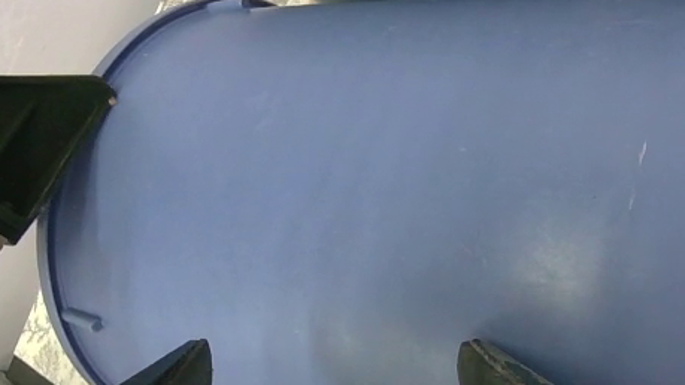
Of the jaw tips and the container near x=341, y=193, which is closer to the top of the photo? The container near x=341, y=193.
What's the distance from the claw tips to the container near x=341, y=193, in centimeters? 5.4 cm.
